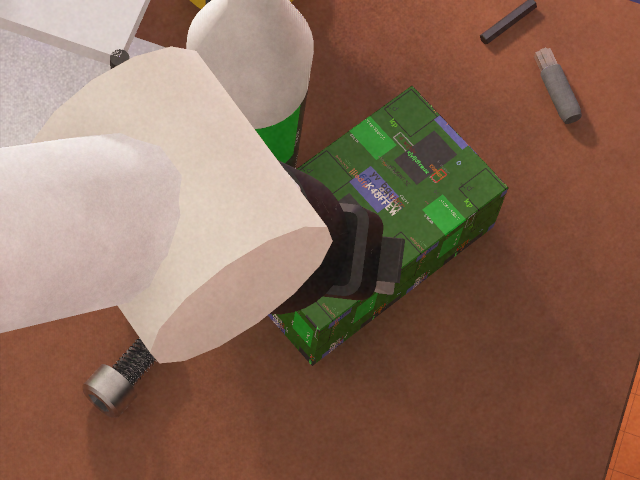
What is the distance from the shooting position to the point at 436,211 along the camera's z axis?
4.081 ft

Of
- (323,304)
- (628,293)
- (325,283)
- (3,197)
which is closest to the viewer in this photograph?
(3,197)

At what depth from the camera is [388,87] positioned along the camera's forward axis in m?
1.352

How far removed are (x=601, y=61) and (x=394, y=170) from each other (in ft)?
0.695

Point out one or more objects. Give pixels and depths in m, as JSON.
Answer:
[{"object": "bolt", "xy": [118, 380], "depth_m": 1.215}]

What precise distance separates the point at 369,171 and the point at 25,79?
0.829 ft

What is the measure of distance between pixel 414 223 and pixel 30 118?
27.6 cm

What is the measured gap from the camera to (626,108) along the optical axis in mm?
1360

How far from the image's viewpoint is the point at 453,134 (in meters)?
1.268

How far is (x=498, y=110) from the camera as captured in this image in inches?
53.20

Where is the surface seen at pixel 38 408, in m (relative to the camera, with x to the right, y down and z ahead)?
(-0.181, 0.109, 1.235)

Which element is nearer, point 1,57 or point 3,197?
point 3,197

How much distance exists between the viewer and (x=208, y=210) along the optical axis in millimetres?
756

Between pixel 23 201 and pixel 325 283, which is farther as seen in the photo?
pixel 325 283

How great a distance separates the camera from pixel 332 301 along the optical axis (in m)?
1.212

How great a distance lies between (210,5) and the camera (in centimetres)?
112.3

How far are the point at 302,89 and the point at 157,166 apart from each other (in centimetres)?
40.5

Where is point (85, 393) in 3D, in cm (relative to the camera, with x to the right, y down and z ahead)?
(-15.0, 9.8, 122.7)
